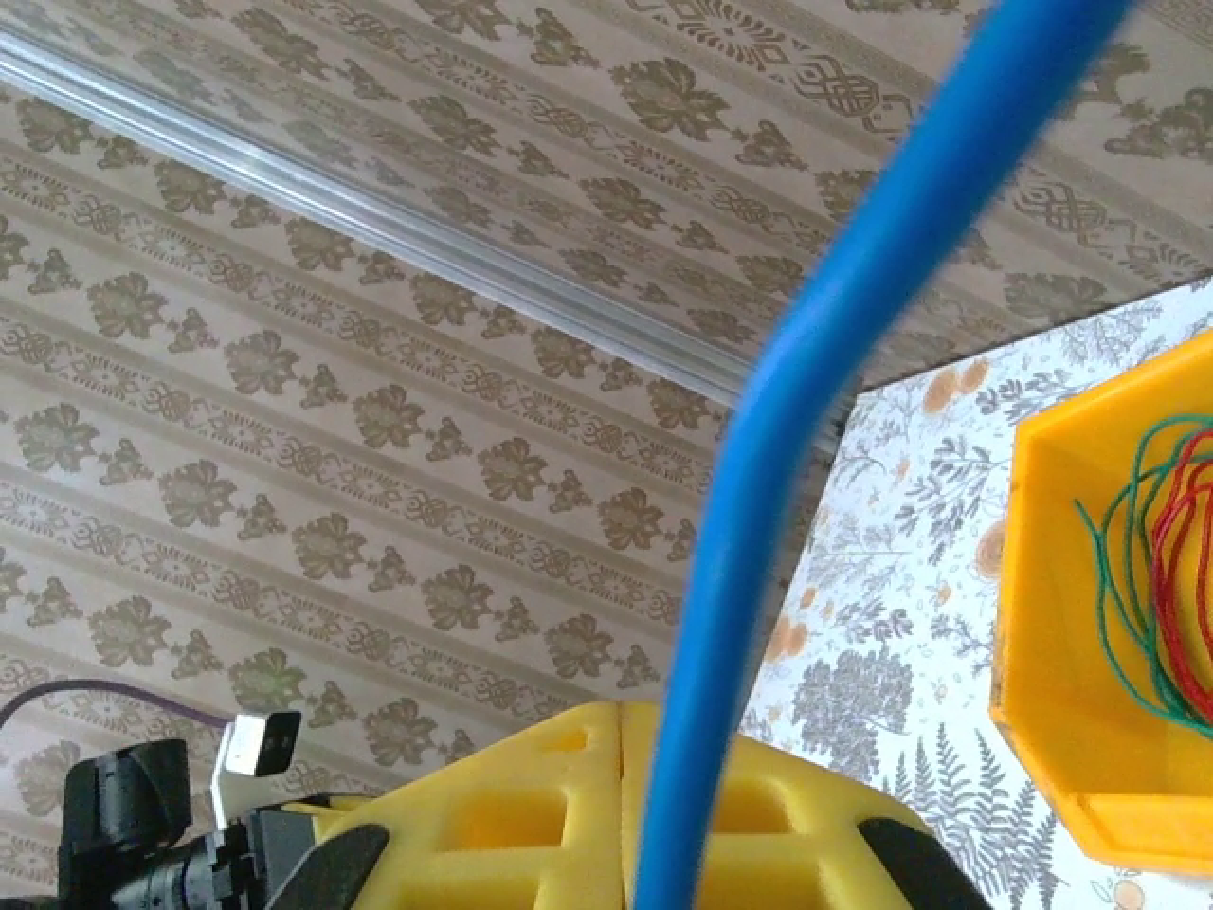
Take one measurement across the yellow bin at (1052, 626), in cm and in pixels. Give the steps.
Physical size ≈ 18.7 cm
Opposite edges: (1102, 383), (1102, 861)
Size in pixels = 861 - 383 = 478 px
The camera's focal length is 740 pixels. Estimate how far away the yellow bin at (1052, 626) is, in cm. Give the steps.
Distance = focal length · physical size / size in pixels = 740 · 18.7 / 478 = 28.9 cm
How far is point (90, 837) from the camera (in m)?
0.467
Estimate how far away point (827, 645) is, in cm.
60.1
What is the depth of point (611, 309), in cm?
76.8
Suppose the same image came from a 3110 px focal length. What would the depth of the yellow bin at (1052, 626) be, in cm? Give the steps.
Distance = focal length · physical size / size in pixels = 3110 · 18.7 / 478 = 121.7 cm
